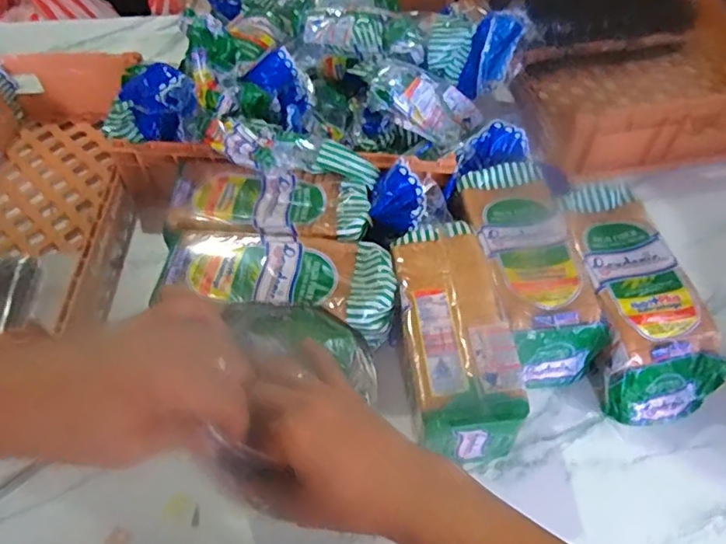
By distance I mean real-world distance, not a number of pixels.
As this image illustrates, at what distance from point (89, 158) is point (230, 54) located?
0.323 m

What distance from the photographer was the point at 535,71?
108.4cm

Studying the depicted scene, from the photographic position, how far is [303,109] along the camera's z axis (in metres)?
0.878

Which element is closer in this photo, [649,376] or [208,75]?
[649,376]

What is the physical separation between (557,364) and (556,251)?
13.6 cm

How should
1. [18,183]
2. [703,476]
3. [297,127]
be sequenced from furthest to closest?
1. [18,183]
2. [297,127]
3. [703,476]

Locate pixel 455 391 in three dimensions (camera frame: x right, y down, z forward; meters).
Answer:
(0.093, 0.120, 0.559)

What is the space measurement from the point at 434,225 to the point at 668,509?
40.4 centimetres

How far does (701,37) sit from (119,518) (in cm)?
124.6

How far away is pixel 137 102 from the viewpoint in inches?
29.53

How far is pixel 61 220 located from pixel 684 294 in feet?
2.925

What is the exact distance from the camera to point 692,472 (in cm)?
61.3

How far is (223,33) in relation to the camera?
839 millimetres

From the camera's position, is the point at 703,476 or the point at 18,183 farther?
the point at 18,183

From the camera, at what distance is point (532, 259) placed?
669mm

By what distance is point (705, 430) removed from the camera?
63.8cm

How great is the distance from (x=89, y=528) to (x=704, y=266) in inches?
33.57

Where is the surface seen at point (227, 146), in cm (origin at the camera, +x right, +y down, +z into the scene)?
(-18.0, -16.7, 73.6)

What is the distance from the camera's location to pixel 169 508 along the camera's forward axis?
1.943ft

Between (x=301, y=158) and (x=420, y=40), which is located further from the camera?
(x=420, y=40)

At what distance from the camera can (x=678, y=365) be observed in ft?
2.038

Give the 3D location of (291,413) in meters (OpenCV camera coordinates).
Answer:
(-0.043, 0.084, 0.330)

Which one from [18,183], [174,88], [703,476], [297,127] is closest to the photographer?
[703,476]
